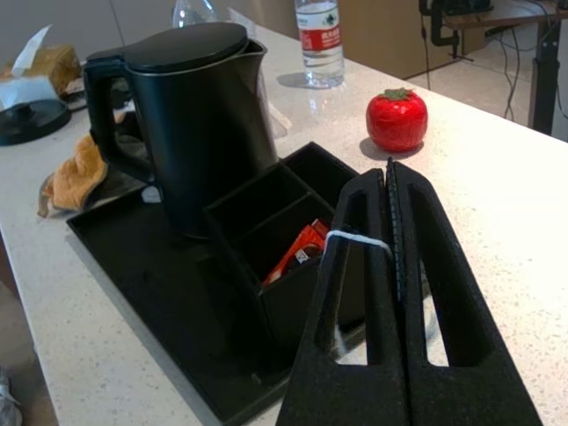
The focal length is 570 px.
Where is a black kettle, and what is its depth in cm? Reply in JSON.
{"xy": [186, 69], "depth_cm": 50.0}
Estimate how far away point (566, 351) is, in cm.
41.8
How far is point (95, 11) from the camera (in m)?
2.23
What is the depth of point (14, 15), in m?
2.08
